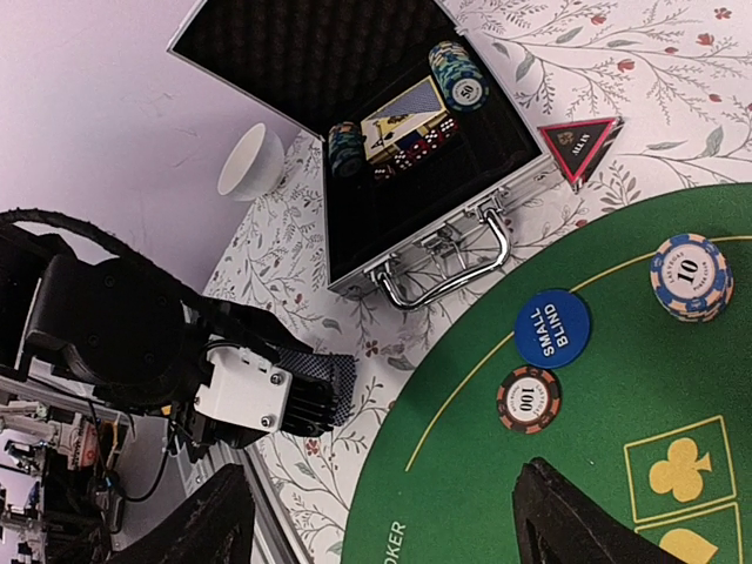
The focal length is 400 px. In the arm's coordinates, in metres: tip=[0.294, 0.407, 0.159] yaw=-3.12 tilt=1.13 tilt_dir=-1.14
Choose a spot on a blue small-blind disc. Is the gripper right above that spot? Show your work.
Blue small-blind disc: at (552, 326)
Spot straight below the gripper: (557, 473)
Offset right in the picture: about 0.014 m
Offset up in the picture: about 0.085 m
Picture right, in the arm's axes = (cos(yaw), sin(yaw)) = (cos(-3.12), sin(-3.12)) = (-1.000, -0.022)
Picture up, in the arm's axes = (-sin(yaw), cos(yaw)) = (0.022, -1.000)
Move = offset right * picture right + offset up * picture up = 0.014 * (-1.000, -0.022) + 0.085 * (0.022, -1.000) = (-0.012, -0.085) m
Target = tip + move = (0.294, 0.407) + (-0.012, -0.085) = (0.282, 0.322) m
Distance to move = sqrt((-0.012)^2 + (-0.085)^2) = 0.086 m
Lined up (within 0.02 m)? 0.086 >= 0.02, so no
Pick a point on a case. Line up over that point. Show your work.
Case: at (324, 61)
Spot straight below the gripper: (557, 473)
Offset right in the picture: about -0.097 m
Offset up in the picture: about 0.378 m
Picture right, in the arm's axes = (cos(yaw), sin(yaw)) = (cos(-3.12), sin(-3.12)) = (-1.000, -0.022)
Picture up, in the arm's axes = (-sin(yaw), cos(yaw)) = (0.022, -1.000)
Move = offset right * picture right + offset up * picture up = -0.097 * (-1.000, -0.022) + 0.378 * (0.022, -1.000) = (0.105, -0.376) m
Target = tip + move = (0.294, 0.407) + (0.105, -0.376) = (0.399, 0.031) m
Distance to move = sqrt(0.105^2 + (-0.376)^2) = 0.390 m
Lined up already (within 0.02 m)? 0.390 >= 0.02, so no
